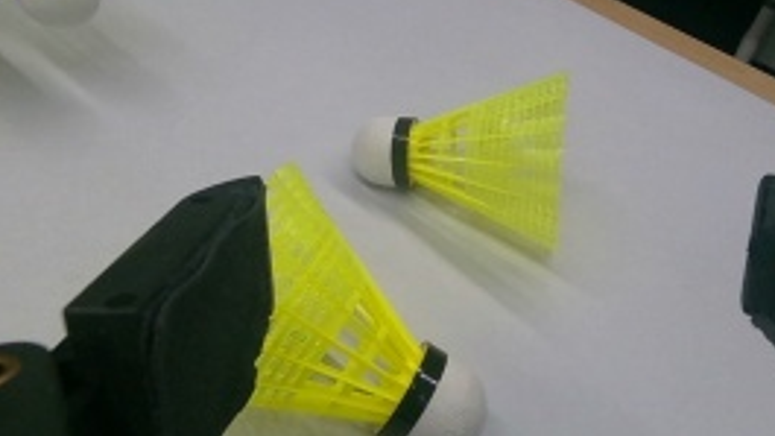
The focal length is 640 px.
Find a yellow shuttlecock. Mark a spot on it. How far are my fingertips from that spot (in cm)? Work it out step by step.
Where the fingertips would meet: pixel (502, 206), depth ≈ 11.2 cm
Yellow shuttlecock: pixel (346, 367), depth ≈ 15.2 cm
Ahead = object depth - fingertip depth = 15.2 - 11.2 = 4.0 cm
Right of the fingertips ≈ -3.4 cm
Down from the fingertips ≈ 4.1 cm
Distance = √(ahead² + right² + down²) = √(4.0² + (-3.4)² + 4.1²) = 6.7 cm
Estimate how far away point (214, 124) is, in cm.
25.4
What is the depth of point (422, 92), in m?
0.308
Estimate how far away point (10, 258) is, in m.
0.186
